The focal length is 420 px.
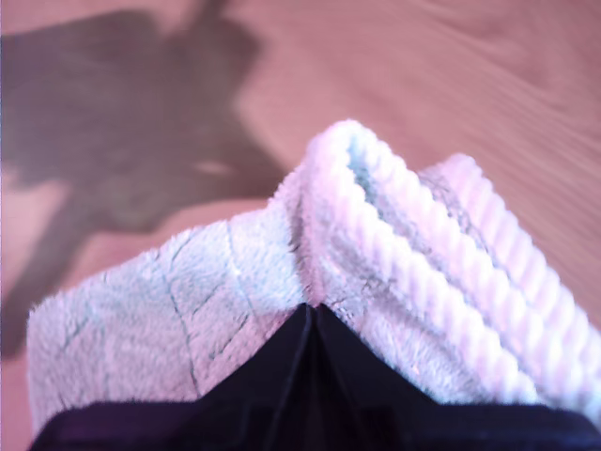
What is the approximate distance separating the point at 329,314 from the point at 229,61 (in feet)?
0.41

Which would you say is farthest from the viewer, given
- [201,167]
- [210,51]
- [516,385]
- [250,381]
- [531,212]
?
[210,51]

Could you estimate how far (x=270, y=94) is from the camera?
173 millimetres

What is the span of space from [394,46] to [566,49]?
2.57 inches

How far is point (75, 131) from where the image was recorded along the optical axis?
0.601ft

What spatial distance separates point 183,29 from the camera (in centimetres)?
20.0

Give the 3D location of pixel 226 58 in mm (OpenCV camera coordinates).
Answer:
(-35, -74, 187)

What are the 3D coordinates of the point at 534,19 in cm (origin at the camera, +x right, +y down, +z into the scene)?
(9.3, -8.5, 17.3)

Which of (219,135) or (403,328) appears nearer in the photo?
(403,328)

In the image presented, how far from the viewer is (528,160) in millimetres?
146

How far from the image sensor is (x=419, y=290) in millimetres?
112

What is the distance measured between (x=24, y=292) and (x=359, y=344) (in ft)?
0.41

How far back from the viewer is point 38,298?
0.15 meters

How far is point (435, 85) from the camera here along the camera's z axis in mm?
165

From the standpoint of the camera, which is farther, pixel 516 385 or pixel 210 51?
pixel 210 51

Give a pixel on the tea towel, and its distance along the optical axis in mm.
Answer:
(393, 253), 113 mm

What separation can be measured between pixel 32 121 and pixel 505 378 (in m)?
0.21

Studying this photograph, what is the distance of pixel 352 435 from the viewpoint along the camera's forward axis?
0.260 feet
